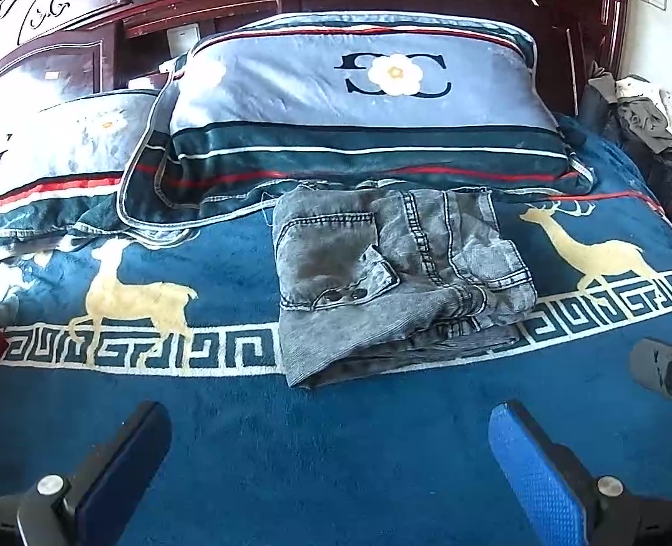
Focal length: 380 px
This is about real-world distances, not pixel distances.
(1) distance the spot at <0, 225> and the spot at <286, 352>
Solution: 20.3 inches.
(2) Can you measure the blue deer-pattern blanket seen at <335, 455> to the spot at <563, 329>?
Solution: 10.5 inches.
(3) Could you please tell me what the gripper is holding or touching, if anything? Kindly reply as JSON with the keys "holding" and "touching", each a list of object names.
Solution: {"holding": [], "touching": []}
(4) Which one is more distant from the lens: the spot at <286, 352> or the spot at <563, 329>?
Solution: The spot at <563, 329>.
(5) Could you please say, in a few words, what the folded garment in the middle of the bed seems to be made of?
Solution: Grey denim fabric
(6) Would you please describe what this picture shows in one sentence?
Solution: A folded grey denim garment lies on a bed with a blue blanket patterned with golden deer and a white Greek-key band, with pillows behind it and two open gripper fingers in the foreground.
